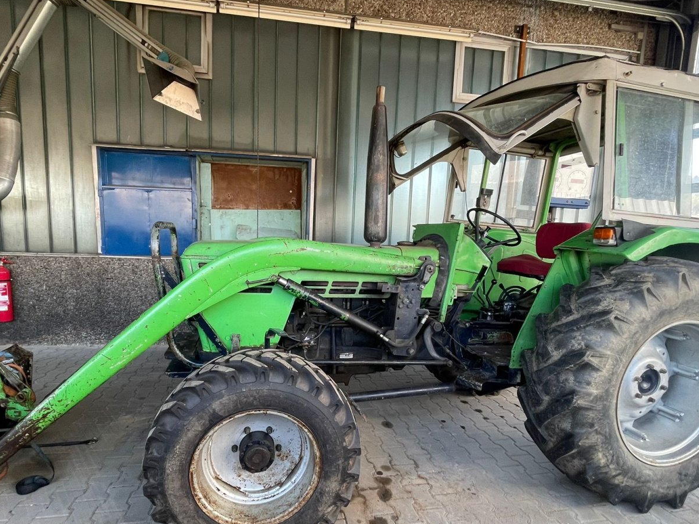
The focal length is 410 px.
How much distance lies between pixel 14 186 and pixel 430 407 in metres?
5.10

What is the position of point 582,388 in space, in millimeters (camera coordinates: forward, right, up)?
(1925, 1069, -591)

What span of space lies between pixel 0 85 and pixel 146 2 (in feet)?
5.80

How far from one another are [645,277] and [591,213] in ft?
11.6

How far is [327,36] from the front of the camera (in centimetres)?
512

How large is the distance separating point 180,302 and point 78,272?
3.63m

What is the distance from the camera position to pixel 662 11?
5.49 metres

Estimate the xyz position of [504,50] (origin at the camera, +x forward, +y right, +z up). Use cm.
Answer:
(565, 202, 276)

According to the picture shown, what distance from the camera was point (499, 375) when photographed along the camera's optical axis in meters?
2.64

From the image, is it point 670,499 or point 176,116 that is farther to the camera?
point 176,116

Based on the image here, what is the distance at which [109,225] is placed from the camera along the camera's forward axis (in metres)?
4.75

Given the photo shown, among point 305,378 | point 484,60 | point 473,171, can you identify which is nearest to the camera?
point 305,378

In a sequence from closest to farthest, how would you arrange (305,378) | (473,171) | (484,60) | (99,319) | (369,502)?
1. (305,378)
2. (369,502)
3. (473,171)
4. (99,319)
5. (484,60)

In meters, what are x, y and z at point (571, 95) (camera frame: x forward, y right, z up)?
(2.22, 1.13, 0.85)

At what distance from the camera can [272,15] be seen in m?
4.84

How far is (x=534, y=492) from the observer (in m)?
2.28

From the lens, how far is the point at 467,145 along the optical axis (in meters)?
3.14

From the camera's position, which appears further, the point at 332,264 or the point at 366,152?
the point at 366,152

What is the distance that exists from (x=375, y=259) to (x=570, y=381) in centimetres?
112

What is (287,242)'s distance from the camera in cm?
214

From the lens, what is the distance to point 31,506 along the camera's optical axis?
1921mm

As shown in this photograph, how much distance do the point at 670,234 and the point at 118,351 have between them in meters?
2.83

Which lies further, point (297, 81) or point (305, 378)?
point (297, 81)
